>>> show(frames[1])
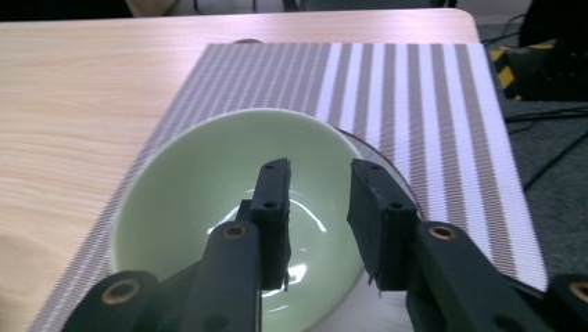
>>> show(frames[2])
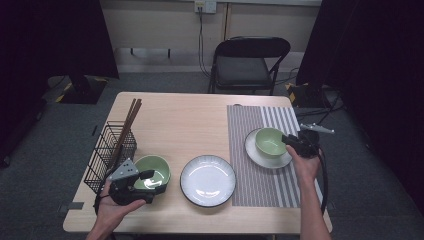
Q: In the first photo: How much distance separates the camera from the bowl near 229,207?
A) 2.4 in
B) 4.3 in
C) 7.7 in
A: C
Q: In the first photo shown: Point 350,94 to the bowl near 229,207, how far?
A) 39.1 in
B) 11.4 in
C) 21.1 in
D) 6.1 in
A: D
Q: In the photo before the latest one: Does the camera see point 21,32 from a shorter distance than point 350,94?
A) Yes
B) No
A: B
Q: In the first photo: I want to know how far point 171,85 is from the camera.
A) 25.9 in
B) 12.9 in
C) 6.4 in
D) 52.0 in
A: B
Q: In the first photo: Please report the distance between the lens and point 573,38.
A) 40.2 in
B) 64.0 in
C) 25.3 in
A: A
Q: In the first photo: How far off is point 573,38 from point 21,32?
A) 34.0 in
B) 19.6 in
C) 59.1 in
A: C
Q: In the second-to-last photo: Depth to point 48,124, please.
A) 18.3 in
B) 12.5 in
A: B
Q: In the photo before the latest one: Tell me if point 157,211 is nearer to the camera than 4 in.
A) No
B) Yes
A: A
